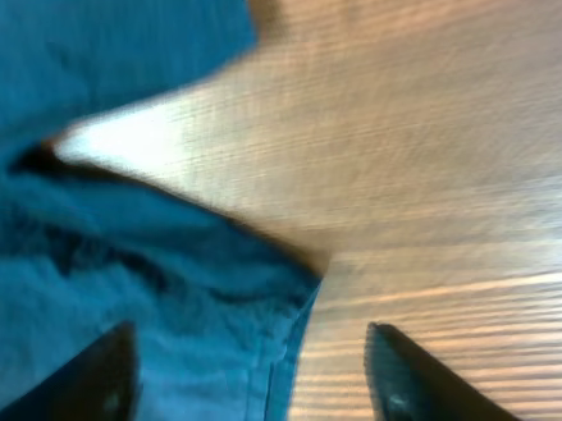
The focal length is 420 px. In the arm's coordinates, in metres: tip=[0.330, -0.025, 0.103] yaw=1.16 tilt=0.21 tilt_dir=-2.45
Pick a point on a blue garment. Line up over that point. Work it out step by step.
Blue garment: at (14, 259)
Where the gripper would land: (307, 188)
Error right in the image: about -0.161 m
Error up in the image: about -0.049 m
Image right, in the arm's axes = (cos(yaw), sin(yaw)) = (cos(1.16), sin(1.16)) = (0.399, 0.917)
Image up, in the arm's axes = (-sin(yaw), cos(yaw)) = (-0.917, 0.399)
Move = error right * image right + error up * image up = -0.161 * (0.399, 0.917) + (-0.049) * (-0.917, 0.399) = (-0.019, -0.167) m
New position = tip + move = (0.330, -0.025) + (-0.019, -0.167) = (0.311, -0.192) m
Distance to move = sqrt((-0.019)^2 + (-0.167)^2) = 0.168 m
Lined up to begin with (within 0.02 m)? 0.168 >= 0.02, so no
